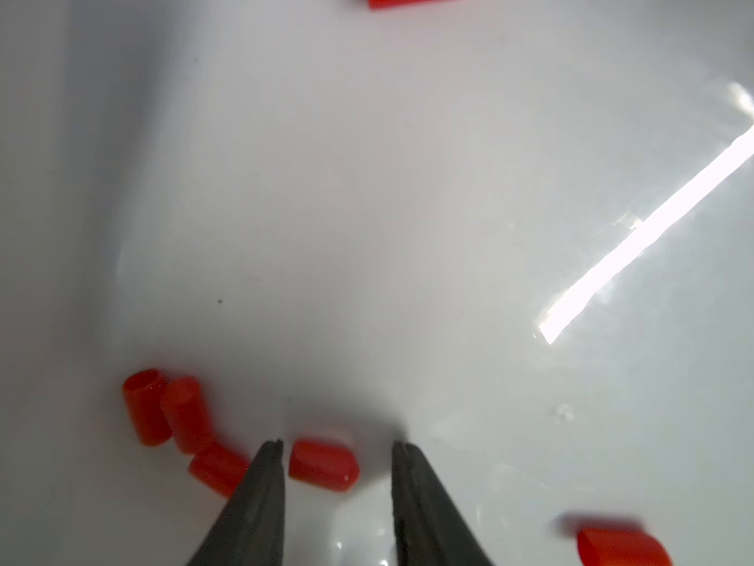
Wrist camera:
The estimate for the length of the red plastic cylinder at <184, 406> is 19mm.
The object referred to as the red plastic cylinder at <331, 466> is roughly 18mm long.
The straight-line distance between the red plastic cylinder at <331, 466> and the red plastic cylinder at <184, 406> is 39mm.
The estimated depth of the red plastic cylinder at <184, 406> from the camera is 88mm.
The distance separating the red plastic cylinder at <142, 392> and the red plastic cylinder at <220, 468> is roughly 27mm.
